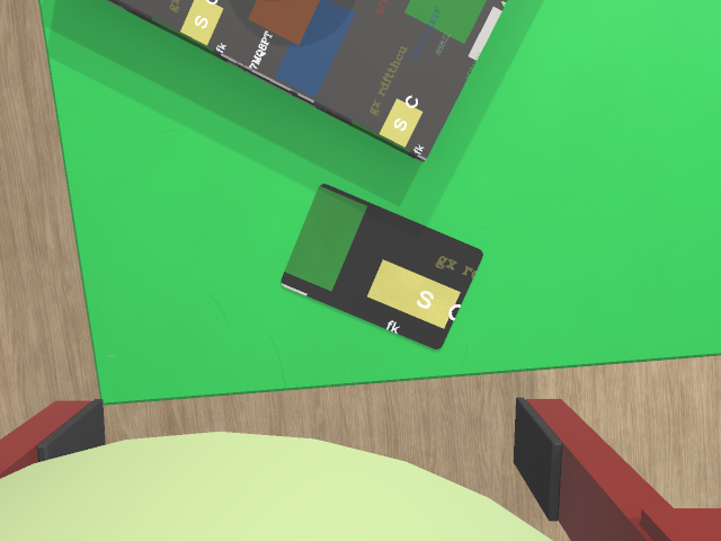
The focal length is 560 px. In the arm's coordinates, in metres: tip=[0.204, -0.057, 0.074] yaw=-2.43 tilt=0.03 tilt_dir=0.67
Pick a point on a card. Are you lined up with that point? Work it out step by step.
Card: pixel (381, 266)
Going straight down, the gripper lands at: (339, 317)
Gap right in the picture: about 0.020 m
Gap up in the picture: about 0.025 m
Picture right, in the arm's axes = (cos(yaw), sin(yaw)) = (cos(-2.43), sin(-2.43)) = (-0.757, -0.653)
Picture up, in the arm's axes = (-sin(yaw), cos(yaw)) = (0.653, -0.757)
Move = gap right * picture right + gap up * picture up = 0.020 * (-0.757, -0.653) + 0.025 * (0.653, -0.757) = (0.001, -0.032) m
Target = tip + move = (0.204, -0.057) + (0.001, -0.032) = (0.205, -0.089) m
Distance to move = sqrt(0.001^2 + (-0.032)^2) = 0.032 m
Lined up (within 0.02 m)? 0.032 >= 0.02, so no
